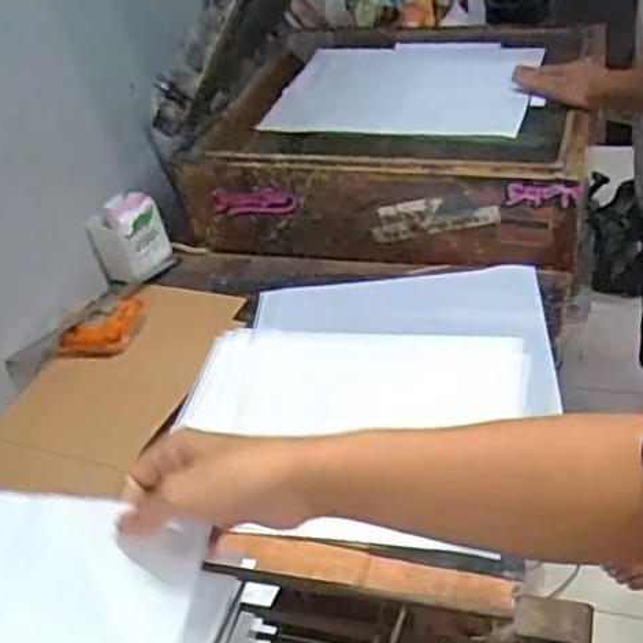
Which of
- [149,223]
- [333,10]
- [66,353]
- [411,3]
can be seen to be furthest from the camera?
[411,3]

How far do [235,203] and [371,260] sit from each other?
215mm

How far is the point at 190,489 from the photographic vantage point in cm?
44.5

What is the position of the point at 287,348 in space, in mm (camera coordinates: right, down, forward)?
(-43, 36, 1048)

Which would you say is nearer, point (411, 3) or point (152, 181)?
point (152, 181)

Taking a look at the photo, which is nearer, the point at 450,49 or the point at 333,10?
the point at 450,49

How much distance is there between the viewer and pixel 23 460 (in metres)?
0.96

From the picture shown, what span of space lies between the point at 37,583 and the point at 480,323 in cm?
67.5

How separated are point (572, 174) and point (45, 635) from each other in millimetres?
804

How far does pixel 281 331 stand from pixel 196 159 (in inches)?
10.91

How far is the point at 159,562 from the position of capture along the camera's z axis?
47.3 cm

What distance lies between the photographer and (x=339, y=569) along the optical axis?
0.75 metres

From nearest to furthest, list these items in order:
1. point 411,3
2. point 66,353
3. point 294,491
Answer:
point 294,491, point 66,353, point 411,3

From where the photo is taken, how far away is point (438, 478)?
0.44 meters

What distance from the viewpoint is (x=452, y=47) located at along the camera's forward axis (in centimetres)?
131.9

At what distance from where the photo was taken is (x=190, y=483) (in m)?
0.45

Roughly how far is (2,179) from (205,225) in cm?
31.3

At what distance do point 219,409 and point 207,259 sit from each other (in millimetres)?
306

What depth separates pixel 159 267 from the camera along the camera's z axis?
3.976 feet

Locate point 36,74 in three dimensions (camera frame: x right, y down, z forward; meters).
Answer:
(-0.427, -0.371, 1.245)

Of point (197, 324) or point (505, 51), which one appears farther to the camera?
point (505, 51)

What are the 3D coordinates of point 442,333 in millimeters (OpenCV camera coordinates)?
(159, 15, 1022)

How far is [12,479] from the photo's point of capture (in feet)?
3.11
